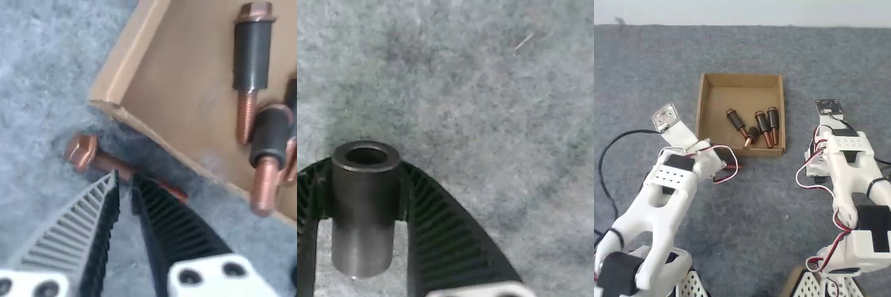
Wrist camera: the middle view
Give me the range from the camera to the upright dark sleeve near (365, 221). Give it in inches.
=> Looks like 4.2 inches.
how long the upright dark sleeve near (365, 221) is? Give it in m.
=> Looks like 0.040 meters.
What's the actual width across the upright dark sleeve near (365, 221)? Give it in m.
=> It's about 0.018 meters across.
